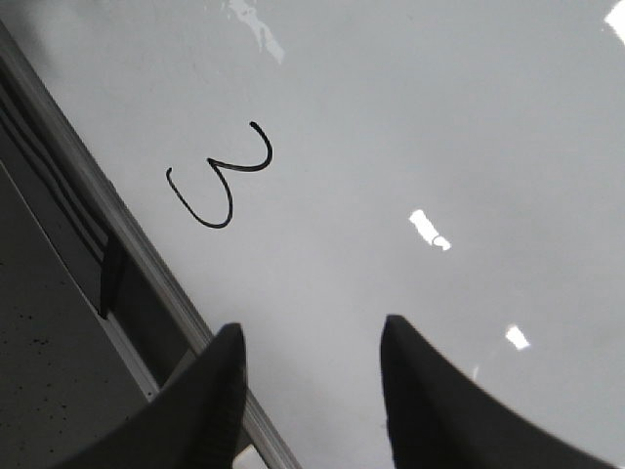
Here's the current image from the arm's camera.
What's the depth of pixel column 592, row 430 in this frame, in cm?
27.4 centimeters
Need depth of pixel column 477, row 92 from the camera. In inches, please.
11.3 inches
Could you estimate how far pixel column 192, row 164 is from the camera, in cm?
35.7 centimeters
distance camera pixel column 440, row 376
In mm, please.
86 millimeters
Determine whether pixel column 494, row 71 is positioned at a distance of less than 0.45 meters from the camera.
yes
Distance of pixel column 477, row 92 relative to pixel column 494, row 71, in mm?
15 millimeters
